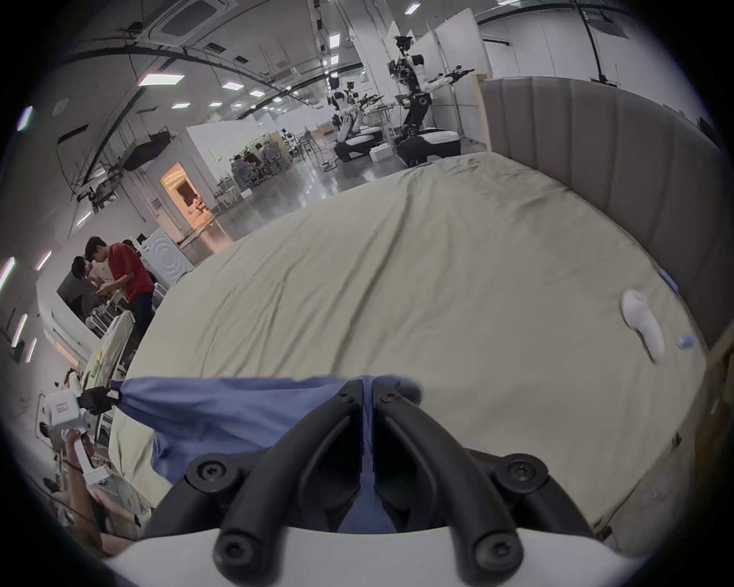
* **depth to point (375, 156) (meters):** 2.73
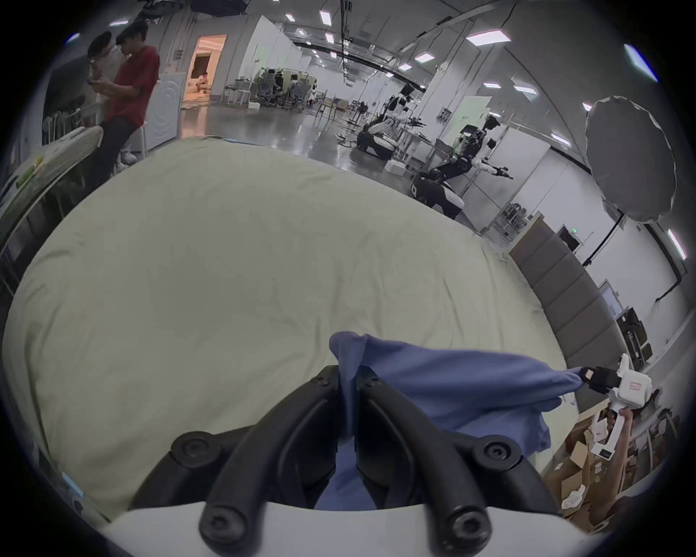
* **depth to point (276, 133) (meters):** 2.58
